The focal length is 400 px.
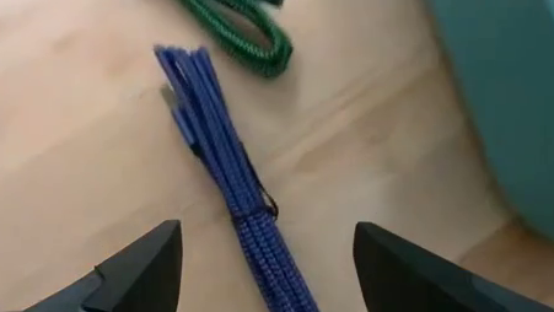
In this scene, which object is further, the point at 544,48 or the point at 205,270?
the point at 205,270

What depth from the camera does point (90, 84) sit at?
0.181 meters

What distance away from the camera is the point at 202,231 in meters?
0.171

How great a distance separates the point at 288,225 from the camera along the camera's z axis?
0.574ft

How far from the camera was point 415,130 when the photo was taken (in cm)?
19.0

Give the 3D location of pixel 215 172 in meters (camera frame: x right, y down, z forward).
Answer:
(-0.027, 0.007, 0.173)

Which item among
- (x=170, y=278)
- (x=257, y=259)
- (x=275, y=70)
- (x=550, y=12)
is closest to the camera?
(x=170, y=278)

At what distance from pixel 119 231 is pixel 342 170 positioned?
102 mm

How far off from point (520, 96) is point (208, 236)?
0.444 ft

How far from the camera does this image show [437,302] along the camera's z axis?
0.235 feet

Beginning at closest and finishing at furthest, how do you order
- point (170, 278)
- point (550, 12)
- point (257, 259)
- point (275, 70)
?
point (170, 278) → point (550, 12) → point (257, 259) → point (275, 70)

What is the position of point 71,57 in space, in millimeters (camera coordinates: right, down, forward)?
(-98, -47, 183)

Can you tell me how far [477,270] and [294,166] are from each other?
9.1 centimetres

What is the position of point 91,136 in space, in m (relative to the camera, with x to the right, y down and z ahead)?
(-0.085, -0.009, 0.176)

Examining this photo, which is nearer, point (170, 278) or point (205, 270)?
point (170, 278)

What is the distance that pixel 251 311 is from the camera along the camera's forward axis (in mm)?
165

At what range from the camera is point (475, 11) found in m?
0.170

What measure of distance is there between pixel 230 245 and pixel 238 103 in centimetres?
6.5

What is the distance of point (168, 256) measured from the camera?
0.085m

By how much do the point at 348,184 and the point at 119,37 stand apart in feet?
0.422

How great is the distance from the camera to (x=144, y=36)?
18.9 centimetres

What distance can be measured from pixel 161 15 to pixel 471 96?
0.487 feet

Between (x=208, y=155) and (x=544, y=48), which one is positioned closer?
(x=544, y=48)
